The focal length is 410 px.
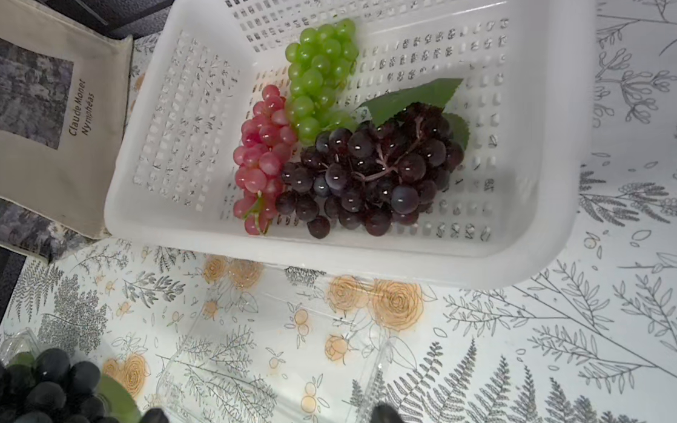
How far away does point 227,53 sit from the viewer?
17.29 inches

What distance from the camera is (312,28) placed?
0.393 meters

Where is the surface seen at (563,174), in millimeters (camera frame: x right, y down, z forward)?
(91, -15, 190)

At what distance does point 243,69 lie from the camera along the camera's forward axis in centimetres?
45.4

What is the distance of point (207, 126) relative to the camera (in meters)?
0.417

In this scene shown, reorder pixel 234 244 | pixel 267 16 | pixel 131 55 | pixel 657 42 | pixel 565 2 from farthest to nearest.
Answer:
pixel 131 55 > pixel 267 16 > pixel 657 42 > pixel 234 244 > pixel 565 2

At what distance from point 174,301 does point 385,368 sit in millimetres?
231

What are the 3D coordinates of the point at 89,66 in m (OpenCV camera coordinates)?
(-0.396, -0.215, 0.580)

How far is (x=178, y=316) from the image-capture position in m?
0.399

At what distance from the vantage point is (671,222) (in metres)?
0.263

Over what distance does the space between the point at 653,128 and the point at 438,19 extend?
0.170m

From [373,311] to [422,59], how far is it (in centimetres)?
20.2

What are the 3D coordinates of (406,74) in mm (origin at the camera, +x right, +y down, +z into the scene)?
(55, -111, 367)

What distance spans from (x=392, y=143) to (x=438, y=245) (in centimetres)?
7.4

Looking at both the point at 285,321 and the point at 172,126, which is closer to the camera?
the point at 285,321

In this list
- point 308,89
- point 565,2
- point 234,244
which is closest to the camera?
point 565,2

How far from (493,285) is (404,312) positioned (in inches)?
4.95

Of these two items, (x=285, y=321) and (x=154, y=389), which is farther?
(x=154, y=389)

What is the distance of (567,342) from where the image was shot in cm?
26.4

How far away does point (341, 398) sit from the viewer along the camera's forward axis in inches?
12.04

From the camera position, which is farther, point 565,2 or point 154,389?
point 154,389

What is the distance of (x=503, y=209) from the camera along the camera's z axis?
0.298 metres

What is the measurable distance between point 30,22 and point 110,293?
0.416m
